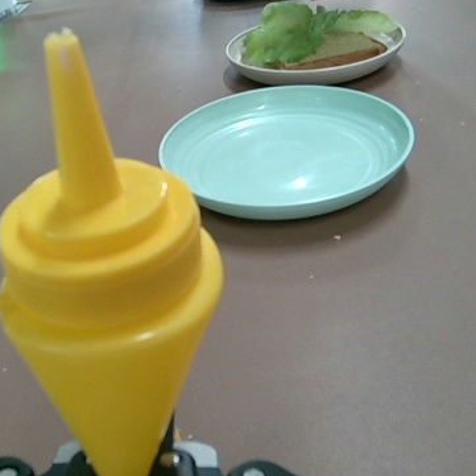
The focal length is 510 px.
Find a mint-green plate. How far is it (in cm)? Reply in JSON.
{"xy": [289, 152], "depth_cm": 42.7}
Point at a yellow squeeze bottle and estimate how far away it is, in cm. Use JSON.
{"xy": [114, 270], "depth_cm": 8.4}
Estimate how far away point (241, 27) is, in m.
0.746
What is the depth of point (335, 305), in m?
0.293
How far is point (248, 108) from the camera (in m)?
0.485
